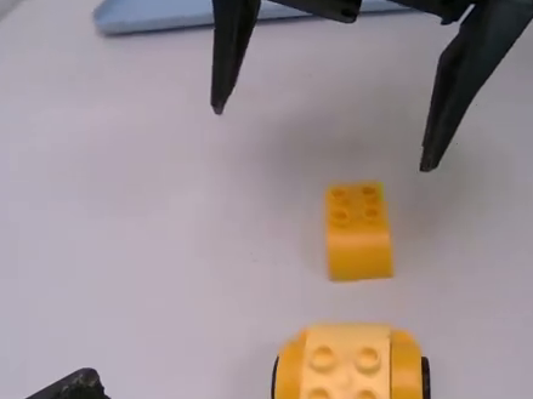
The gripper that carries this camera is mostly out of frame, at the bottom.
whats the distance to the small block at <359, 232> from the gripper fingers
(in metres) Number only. 0.144
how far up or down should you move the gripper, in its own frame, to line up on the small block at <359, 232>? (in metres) down 0.034
